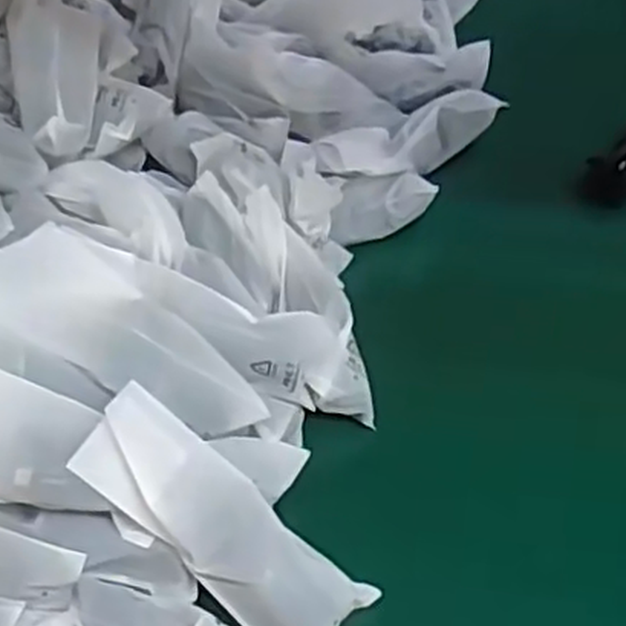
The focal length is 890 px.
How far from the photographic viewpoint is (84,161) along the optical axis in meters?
0.497

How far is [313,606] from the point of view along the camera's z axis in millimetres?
393

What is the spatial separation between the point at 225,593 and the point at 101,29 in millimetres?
317

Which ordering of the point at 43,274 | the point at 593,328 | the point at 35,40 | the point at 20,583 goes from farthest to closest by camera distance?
the point at 593,328, the point at 35,40, the point at 43,274, the point at 20,583

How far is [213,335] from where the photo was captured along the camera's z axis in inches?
17.51

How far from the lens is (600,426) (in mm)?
483

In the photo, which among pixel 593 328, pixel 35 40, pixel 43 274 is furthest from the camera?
pixel 593 328

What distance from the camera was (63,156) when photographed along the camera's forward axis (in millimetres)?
493

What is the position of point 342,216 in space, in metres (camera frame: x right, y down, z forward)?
(0.018, -0.059, 0.554)

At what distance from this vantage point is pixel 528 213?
0.588 metres

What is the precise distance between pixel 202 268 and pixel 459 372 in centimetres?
15.8

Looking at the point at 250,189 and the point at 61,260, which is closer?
the point at 61,260

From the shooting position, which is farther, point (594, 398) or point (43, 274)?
point (594, 398)

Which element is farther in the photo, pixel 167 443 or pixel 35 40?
pixel 35 40

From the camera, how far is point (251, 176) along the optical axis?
1.668 ft

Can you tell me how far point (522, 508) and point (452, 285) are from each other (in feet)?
0.499

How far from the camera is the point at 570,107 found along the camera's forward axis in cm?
64.4

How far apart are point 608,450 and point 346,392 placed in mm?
141

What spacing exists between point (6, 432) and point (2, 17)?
246mm

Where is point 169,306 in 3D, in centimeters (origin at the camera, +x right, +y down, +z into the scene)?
(-7.3, -0.3, 44.8)

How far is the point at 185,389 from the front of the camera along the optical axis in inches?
16.88

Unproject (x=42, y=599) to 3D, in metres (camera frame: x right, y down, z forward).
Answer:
(-0.123, 0.129, 0.391)

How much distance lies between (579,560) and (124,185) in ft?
1.012
